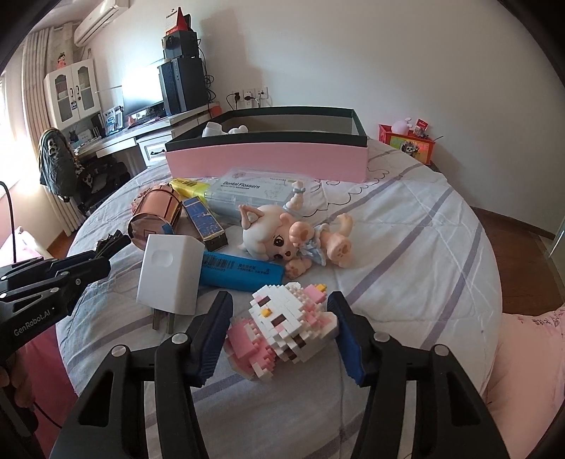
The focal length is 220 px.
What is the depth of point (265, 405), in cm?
8.5
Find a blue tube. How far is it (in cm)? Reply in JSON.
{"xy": [240, 272], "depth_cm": 14.3}
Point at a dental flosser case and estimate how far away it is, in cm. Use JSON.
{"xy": [254, 190], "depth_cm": 18.3}
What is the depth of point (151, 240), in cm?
13.1
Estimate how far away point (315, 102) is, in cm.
117.5
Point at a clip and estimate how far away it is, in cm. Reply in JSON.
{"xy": [113, 240], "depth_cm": 15.3}
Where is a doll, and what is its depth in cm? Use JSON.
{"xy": [282, 240], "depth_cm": 14.0}
